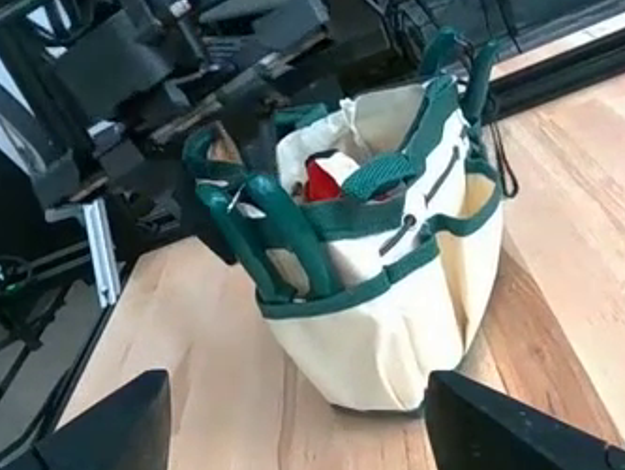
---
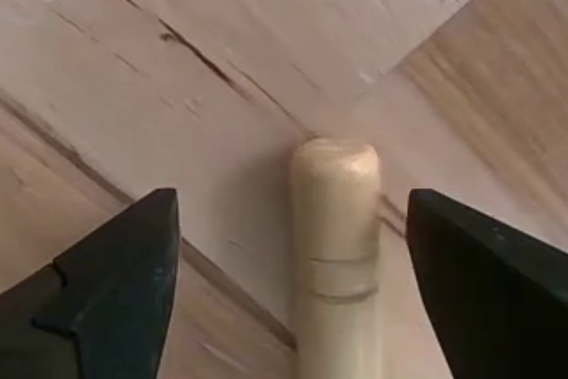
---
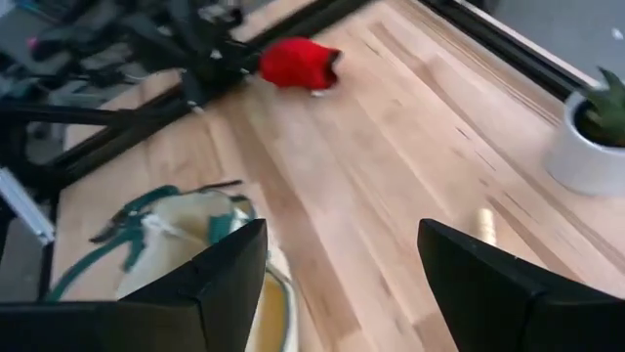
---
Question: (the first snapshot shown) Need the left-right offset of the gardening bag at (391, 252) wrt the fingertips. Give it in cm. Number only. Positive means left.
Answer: -5.8

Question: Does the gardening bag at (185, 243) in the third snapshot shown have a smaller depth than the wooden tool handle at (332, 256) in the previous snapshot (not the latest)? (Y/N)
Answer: N

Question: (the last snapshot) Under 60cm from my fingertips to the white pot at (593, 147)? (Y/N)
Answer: Y

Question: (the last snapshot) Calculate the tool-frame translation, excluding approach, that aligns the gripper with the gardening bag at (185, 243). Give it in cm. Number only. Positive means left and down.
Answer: (13.1, 10.2)

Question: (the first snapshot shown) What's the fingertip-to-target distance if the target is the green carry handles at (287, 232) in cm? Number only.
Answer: 19.6

